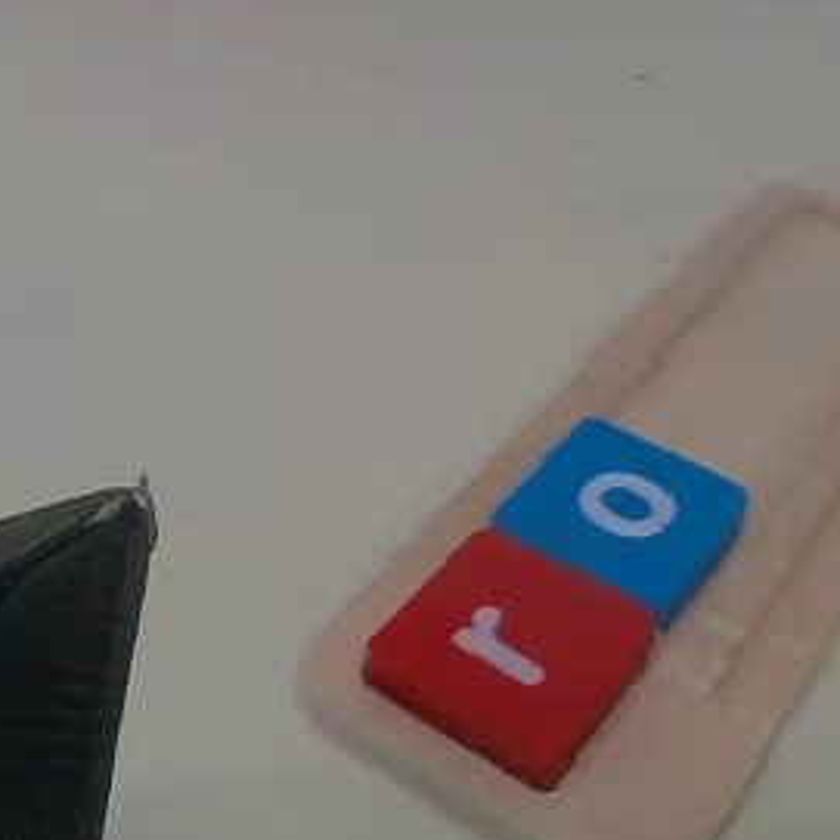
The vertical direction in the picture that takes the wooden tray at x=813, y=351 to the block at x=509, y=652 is down.
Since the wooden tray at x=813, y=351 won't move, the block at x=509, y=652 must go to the right in the image to meet it.
